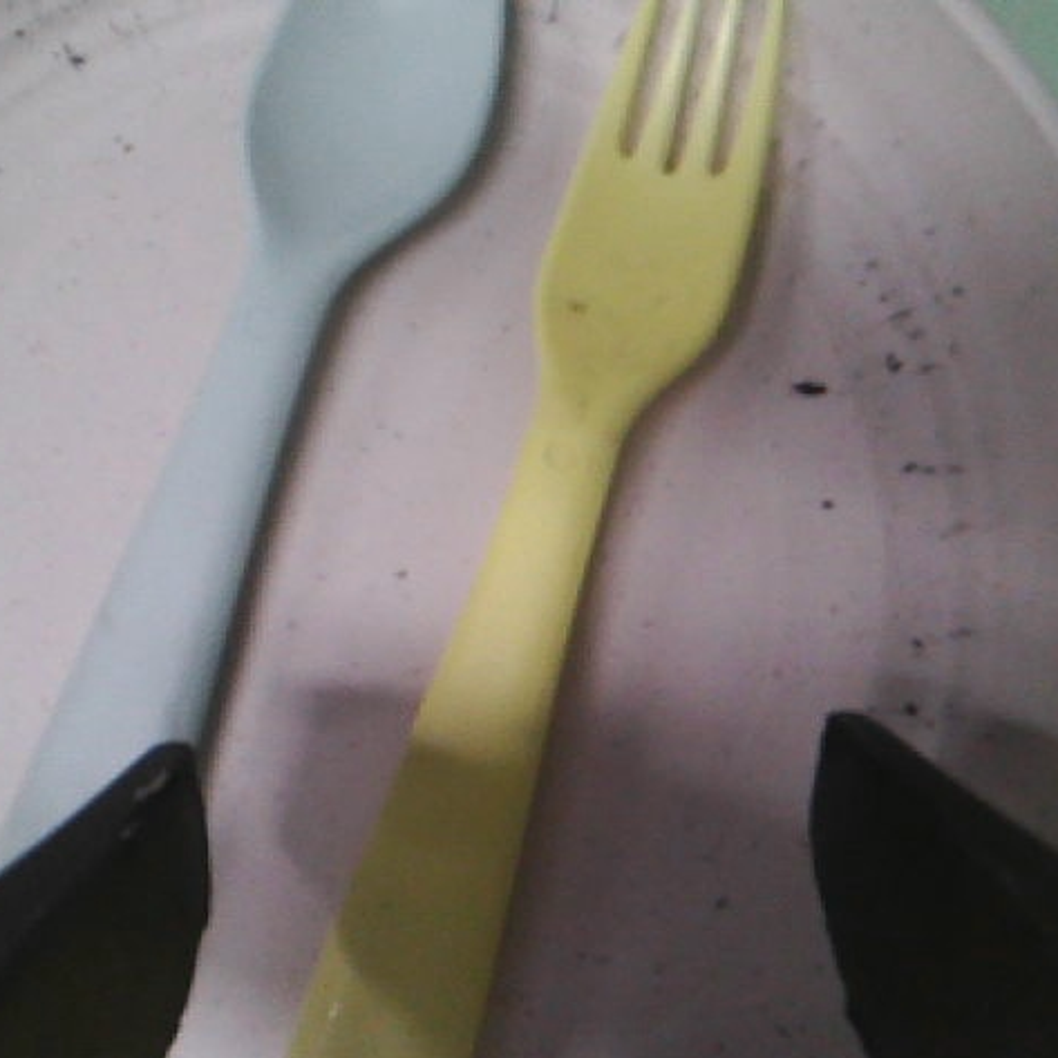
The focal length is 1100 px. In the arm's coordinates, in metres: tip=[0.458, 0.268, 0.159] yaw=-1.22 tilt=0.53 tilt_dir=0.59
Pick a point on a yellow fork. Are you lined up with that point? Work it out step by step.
Yellow fork: at (636, 285)
Spot straight below the gripper: (548, 794)
Error right in the image ≈ 0.014 m
Error up in the image ≈ 0.064 m
Image right, in the arm's axes = (cos(yaw), sin(yaw)) = (cos(-1.22), sin(-1.22)) = (0.344, -0.939)
Image up, in the arm's axes = (-sin(yaw), cos(yaw)) = (0.939, 0.344)
Move = error right · image right + error up · image up = 0.014 · (0.344, -0.939) + 0.064 · (0.939, 0.344) = (0.065, 0.009) m
New position = tip + move = (0.458, 0.268) + (0.065, 0.009) = (0.523, 0.277) m
Distance to move = √(0.065² + 0.009²) = 0.066 m
Lined up (within 0.02 m)? 0.066 ≥ 0.02, so no
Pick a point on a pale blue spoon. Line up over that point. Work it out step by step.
Pale blue spoon: at (374, 95)
Spot straight below the gripper: (548, 794)
Error right in the image ≈ -0.020 m
Error up in the image ≈ 0.093 m
Image right, in the arm's axes = (cos(yaw), sin(yaw)) = (cos(-1.22), sin(-1.22)) = (0.344, -0.939)
Image up, in the arm's axes = (-sin(yaw), cos(yaw)) = (0.939, 0.344)
Move = error right · image right + error up · image up = -0.020 · (0.344, -0.939) + 0.093 · (0.939, 0.344) = (0.080, 0.051) m
New position = tip + move = (0.458, 0.268) + (0.080, 0.051) = (0.538, 0.319) m
Distance to move = √(0.080² + 0.051²) = 0.095 m
Lined up before moving (within 0.02 m)? 0.095 ≥ 0.02, so no
